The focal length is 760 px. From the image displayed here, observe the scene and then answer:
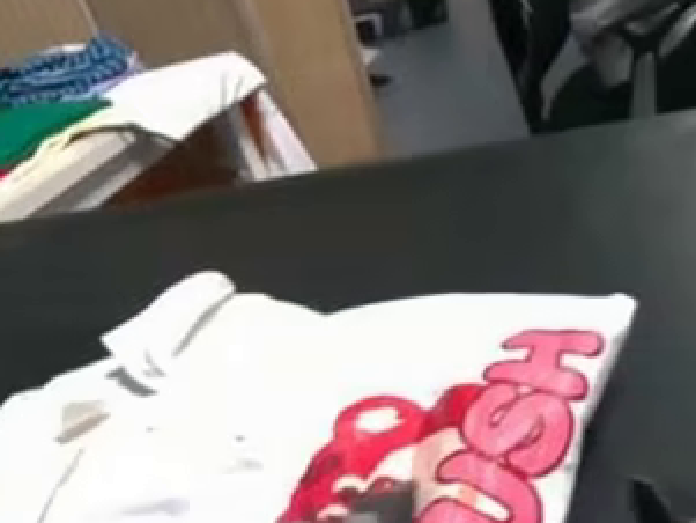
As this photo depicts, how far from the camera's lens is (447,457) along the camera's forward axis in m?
0.228

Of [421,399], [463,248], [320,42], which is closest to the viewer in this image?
[421,399]

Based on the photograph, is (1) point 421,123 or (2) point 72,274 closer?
(2) point 72,274

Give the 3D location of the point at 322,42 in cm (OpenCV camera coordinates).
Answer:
(-6.7, -68.7, 252.5)

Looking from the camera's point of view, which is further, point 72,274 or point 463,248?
point 72,274

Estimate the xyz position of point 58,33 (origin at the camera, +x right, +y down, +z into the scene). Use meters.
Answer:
(-0.798, -0.638, 2.393)

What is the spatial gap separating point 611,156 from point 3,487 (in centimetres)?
37.5

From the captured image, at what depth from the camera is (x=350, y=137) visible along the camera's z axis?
267.9 cm

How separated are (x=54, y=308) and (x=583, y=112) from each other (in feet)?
4.280

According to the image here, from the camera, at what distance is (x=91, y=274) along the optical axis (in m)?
0.608

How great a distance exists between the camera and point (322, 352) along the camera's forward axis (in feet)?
1.083

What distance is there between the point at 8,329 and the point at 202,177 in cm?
75.2

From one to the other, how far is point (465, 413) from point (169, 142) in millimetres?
924

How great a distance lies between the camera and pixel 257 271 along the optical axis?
0.515m

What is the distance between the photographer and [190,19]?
2.284 m

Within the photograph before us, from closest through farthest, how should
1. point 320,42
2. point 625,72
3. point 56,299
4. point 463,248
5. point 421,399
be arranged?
point 421,399
point 463,248
point 56,299
point 625,72
point 320,42

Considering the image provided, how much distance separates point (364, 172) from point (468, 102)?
280.9cm

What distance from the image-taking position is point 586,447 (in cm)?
27.7

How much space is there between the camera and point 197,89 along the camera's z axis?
115.1 cm

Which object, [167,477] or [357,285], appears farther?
[357,285]

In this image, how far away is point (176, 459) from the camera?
0.298 metres

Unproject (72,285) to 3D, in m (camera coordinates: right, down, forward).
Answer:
(-0.196, 0.019, 0.602)

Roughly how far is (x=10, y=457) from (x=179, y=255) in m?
0.275
